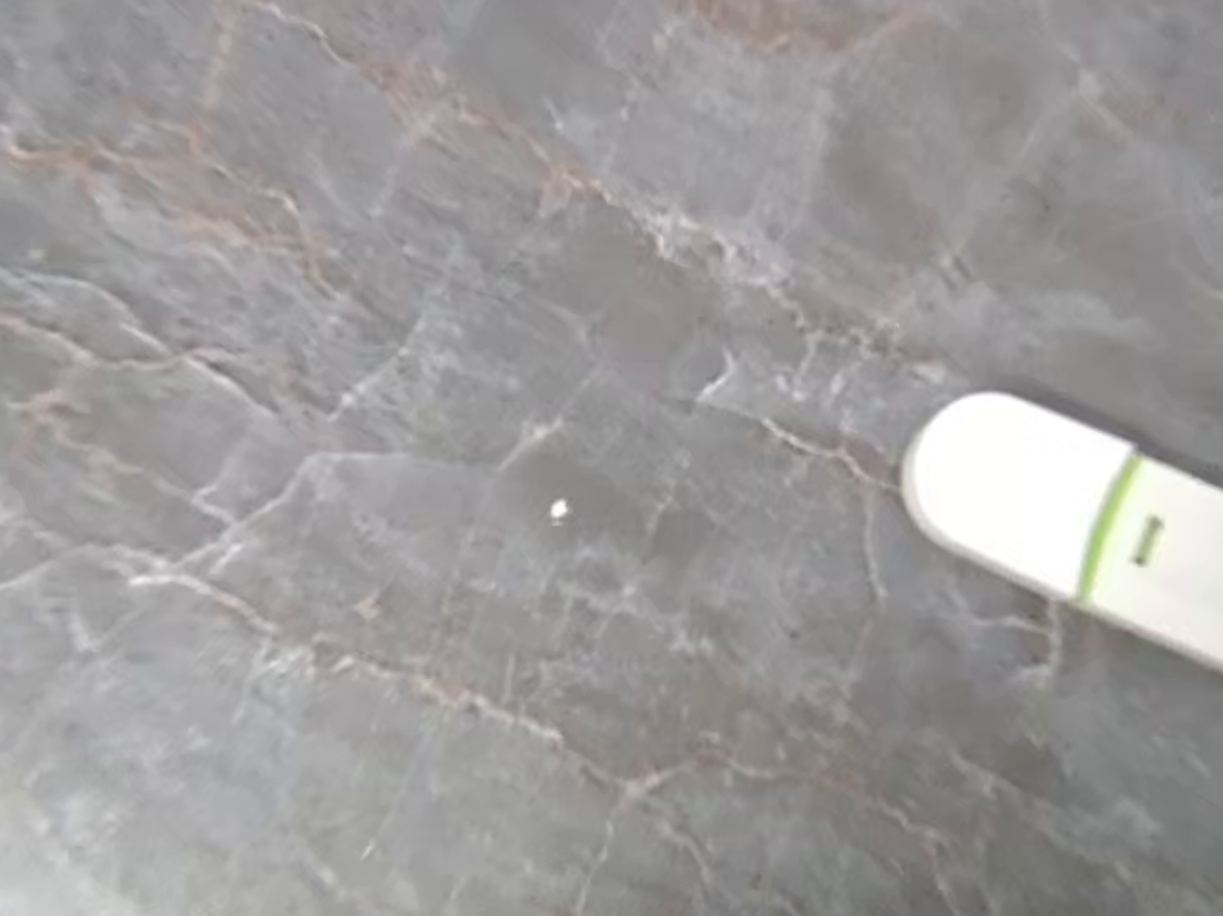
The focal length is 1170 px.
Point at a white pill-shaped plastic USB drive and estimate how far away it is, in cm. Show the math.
Location: (1037, 497)
Opposite edges: (1142, 634), (1208, 485)
Size in the image = √((1208 - 1142)² + (634 - 485)²) = 163 px
Physical size ≈ 1.7 cm
Distance from the camera = focal length · physical size / size in the image = 1170 · 1.7 / 163 = 12.2 cm
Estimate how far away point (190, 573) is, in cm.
14.1
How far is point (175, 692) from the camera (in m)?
0.140
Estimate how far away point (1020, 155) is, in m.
0.139
